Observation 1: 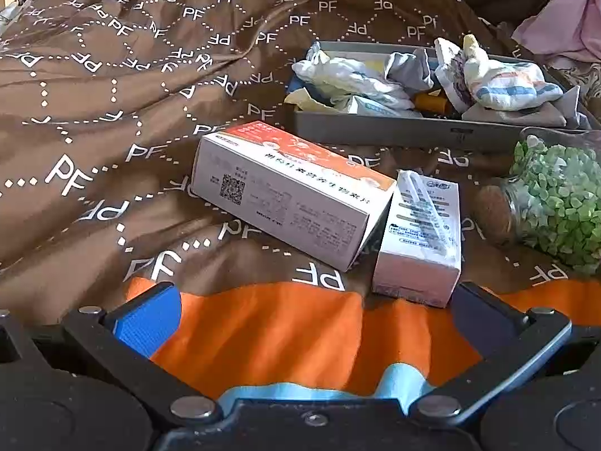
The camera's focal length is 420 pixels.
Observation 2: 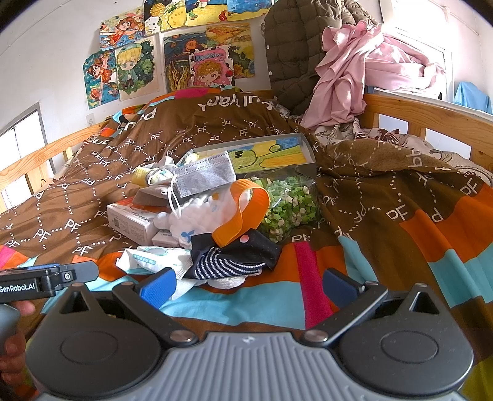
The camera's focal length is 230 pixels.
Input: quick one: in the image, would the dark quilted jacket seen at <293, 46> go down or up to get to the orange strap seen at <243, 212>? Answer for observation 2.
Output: down
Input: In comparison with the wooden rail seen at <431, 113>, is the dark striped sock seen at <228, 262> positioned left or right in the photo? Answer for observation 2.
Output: left
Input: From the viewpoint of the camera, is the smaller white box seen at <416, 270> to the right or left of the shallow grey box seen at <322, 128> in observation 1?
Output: right
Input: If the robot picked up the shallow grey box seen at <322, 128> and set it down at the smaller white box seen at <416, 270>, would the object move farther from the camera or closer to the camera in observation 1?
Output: closer
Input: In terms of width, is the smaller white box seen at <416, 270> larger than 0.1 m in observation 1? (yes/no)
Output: no
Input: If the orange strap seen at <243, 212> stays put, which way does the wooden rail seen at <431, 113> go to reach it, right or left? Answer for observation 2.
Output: left
